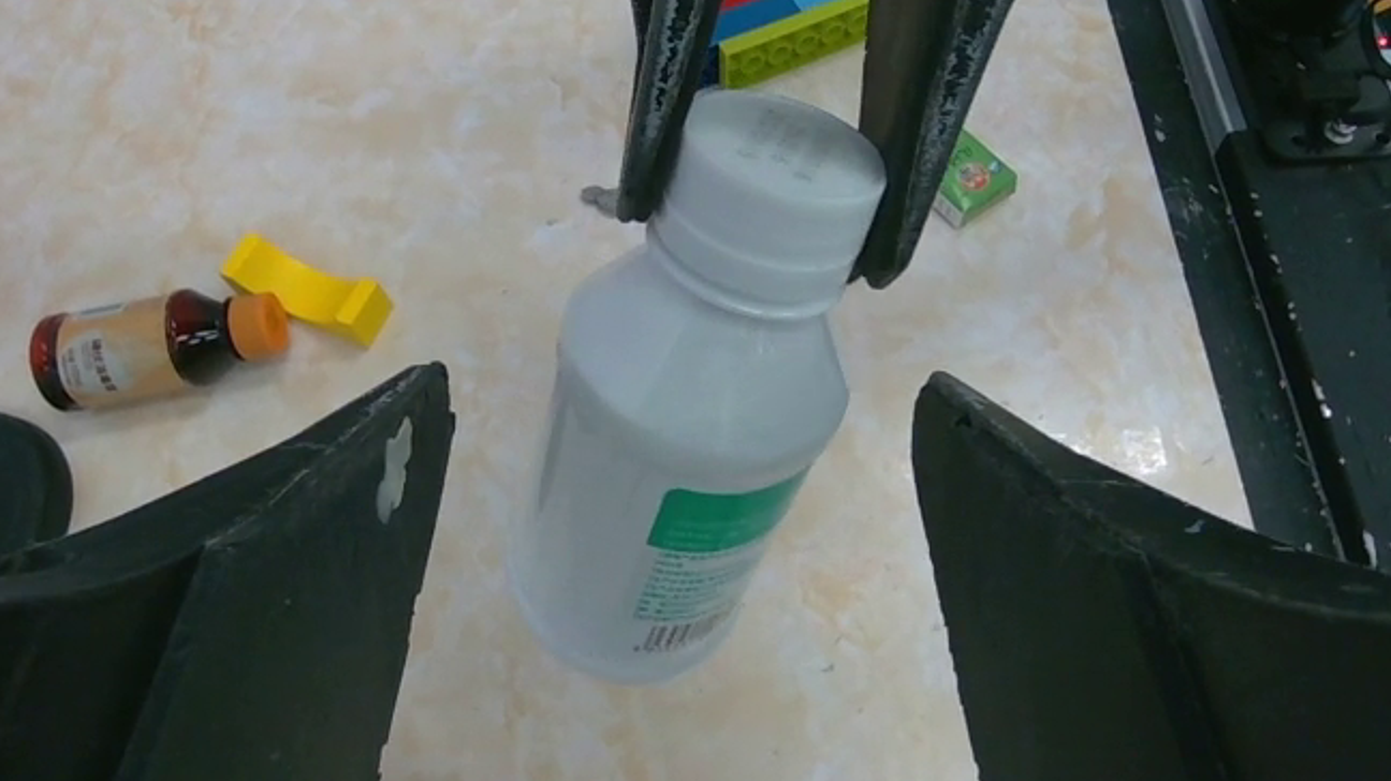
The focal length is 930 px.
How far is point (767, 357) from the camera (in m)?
0.121
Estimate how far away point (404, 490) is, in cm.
12.6
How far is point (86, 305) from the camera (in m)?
0.457
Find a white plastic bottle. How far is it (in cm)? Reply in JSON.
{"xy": [698, 406], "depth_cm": 12.2}
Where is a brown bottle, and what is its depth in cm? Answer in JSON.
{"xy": [142, 350], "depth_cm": 39.7}
